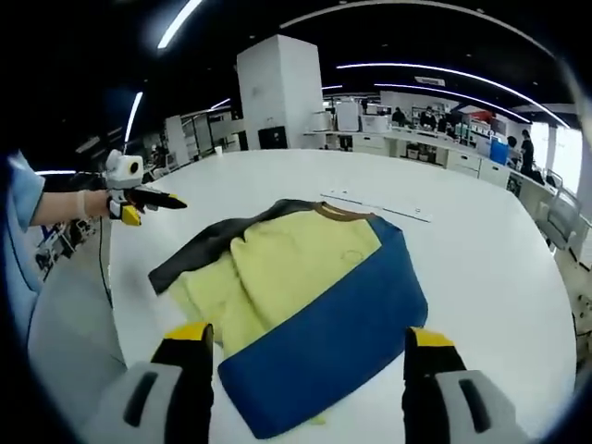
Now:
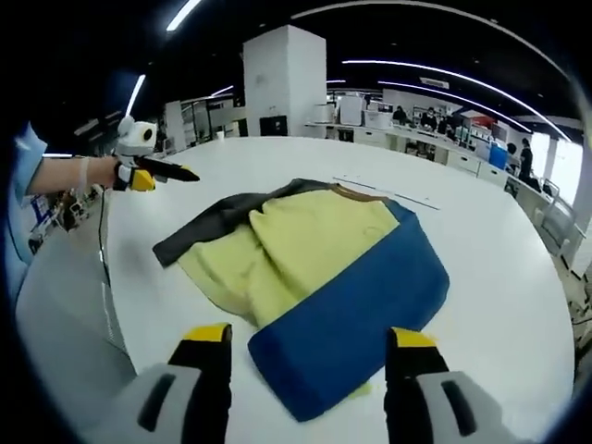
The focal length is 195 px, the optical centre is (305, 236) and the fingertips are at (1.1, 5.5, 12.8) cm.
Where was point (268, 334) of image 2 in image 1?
[232, 364]
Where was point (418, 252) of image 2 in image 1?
[397, 277]
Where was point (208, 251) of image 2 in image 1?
[193, 280]
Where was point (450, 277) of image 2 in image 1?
[431, 302]
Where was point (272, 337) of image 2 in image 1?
[236, 367]
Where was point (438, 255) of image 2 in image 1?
[419, 279]
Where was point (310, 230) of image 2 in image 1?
[287, 257]
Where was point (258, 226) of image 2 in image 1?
[237, 255]
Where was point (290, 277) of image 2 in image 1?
[261, 306]
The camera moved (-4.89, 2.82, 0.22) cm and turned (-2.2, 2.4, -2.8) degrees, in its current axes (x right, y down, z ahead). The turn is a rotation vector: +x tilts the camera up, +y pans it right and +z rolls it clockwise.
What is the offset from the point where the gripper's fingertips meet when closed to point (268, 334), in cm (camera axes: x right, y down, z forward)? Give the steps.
Same point in image 1: (232, 364)
Lens distortion: too large to triangulate
Estimated depth ≈ 13.9 cm
Right of the camera ≈ -3.0 cm
Down from the camera ≈ 7.7 cm
Offset = (right, down, depth) − fingertips = (-3.0, 7.7, 13.9) − (1.1, 5.5, 12.8) = (-4.1, 2.2, 1.1) cm
Between the fingers? no
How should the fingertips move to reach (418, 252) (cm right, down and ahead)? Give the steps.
Same point in image 1: (397, 277)
Lens distortion: too large to triangulate
Estimated depth ≈ 23.7 cm
Right of the camera ≈ 15.5 cm
Down from the camera ≈ 2.2 cm
Offset = (right, down, depth) − fingertips = (15.5, 2.2, 23.7) − (1.1, 5.5, 12.8) = (14.4, -3.3, 10.9) cm
Between the fingers? no
